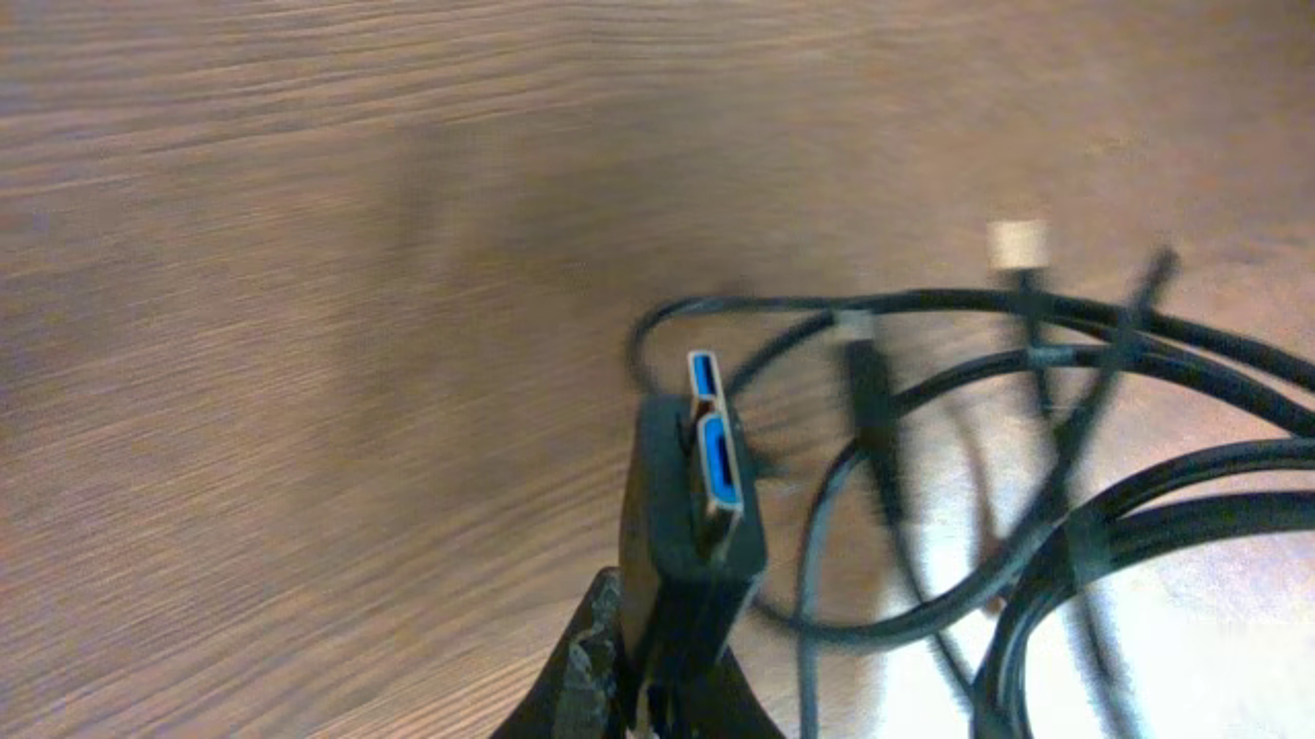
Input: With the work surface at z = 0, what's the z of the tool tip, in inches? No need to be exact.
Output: Roughly 5 inches.
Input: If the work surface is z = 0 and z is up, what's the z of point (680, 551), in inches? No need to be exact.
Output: Roughly 7 inches.
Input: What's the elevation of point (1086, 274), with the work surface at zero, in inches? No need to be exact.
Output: Roughly 0 inches.
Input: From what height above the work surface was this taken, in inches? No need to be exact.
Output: Roughly 9 inches.
